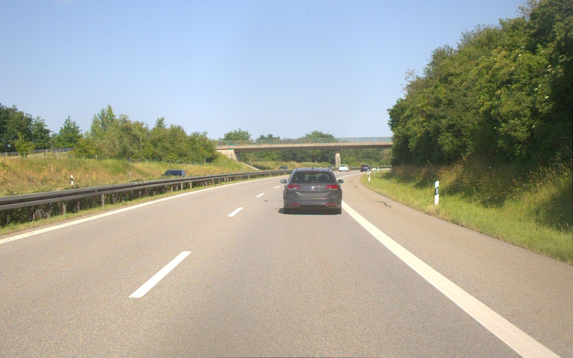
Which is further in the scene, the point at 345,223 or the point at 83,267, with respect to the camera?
the point at 345,223

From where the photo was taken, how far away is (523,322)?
10.0 meters

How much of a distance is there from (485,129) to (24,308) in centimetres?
4308

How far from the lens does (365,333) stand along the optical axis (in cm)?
923

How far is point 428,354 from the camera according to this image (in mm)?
8232

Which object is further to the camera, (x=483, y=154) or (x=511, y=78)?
(x=483, y=154)

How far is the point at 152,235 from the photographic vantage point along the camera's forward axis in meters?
21.0

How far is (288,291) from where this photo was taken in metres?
12.3

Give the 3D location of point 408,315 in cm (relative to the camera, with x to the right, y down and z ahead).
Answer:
(125, 140, 1030)

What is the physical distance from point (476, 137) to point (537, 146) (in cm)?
1713

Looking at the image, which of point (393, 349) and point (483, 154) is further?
point (483, 154)

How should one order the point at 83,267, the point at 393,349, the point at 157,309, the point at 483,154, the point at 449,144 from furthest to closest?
the point at 449,144 > the point at 483,154 > the point at 83,267 > the point at 157,309 > the point at 393,349

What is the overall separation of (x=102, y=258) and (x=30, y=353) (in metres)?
8.02

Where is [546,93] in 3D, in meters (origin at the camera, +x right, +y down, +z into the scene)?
(9.79, -3.05, 38.27)

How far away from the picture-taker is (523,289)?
12572 mm

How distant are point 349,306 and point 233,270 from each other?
3781 mm

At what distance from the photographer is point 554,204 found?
107 ft

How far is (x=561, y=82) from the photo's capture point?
1413 inches

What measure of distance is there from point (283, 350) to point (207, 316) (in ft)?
6.01

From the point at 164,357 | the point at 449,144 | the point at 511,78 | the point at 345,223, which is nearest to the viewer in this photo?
the point at 164,357

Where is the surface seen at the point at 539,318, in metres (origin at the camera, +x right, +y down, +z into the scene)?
(2.56, 1.43, 10.28)

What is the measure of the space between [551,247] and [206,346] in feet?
36.3

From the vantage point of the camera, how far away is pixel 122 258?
15956 millimetres
